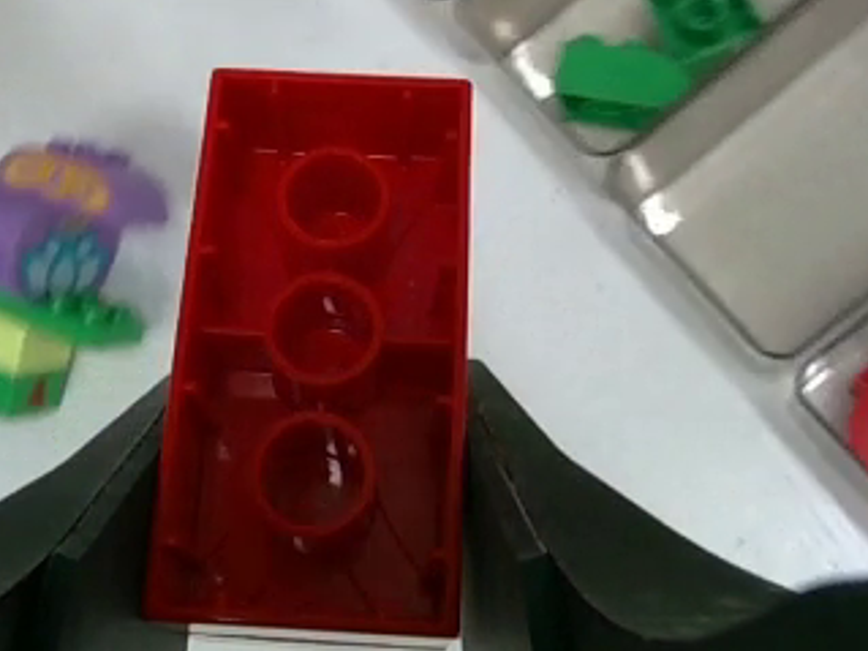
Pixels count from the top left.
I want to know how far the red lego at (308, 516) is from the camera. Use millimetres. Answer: about 117 millimetres
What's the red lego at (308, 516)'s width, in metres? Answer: about 0.032 metres
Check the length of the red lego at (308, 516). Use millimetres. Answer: about 65 millimetres
